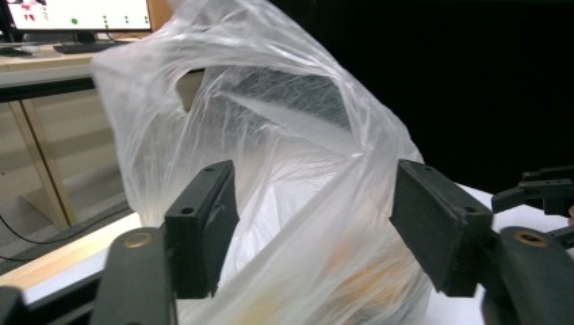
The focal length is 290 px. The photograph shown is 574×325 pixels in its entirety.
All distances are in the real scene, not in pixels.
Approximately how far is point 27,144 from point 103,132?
0.293 m

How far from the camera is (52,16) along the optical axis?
1333mm

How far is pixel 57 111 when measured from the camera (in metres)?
1.222

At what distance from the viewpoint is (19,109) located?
1.113 metres

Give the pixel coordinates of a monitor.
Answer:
(81, 16)

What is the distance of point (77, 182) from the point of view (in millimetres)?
1680

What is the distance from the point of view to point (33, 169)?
1.201 metres

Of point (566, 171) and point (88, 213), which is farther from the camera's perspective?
point (88, 213)

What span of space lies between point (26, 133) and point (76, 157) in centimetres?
21.7

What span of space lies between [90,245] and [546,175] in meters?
0.591

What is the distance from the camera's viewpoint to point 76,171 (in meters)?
1.353

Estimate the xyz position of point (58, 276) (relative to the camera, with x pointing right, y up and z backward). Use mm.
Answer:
(-264, -134, -338)

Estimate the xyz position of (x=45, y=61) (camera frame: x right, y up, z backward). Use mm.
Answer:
(-930, 389, -1124)

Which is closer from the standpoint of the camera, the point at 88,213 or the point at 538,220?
the point at 538,220

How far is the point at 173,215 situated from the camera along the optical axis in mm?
69

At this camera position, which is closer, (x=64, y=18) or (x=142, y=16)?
(x=64, y=18)

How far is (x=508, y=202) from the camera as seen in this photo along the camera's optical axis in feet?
1.155

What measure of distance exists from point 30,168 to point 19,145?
0.346 feet
